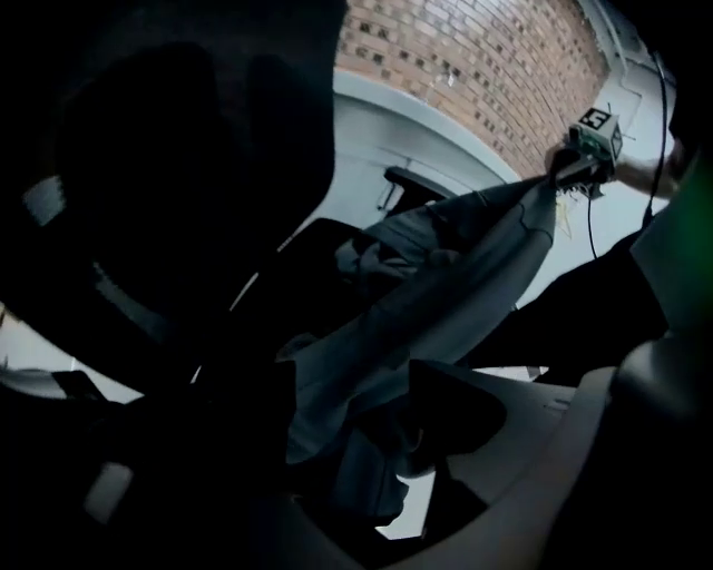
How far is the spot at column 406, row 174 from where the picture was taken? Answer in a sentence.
From where the picture was taken, the spot at column 406, row 174 is about 34.2 centimetres away.
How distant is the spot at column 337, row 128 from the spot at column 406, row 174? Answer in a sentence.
The direct distance between the spot at column 406, row 174 and the spot at column 337, row 128 works out to 20.5 centimetres.
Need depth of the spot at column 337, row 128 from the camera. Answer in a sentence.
The distance from the camera to the spot at column 337, row 128 is 32.2 centimetres.
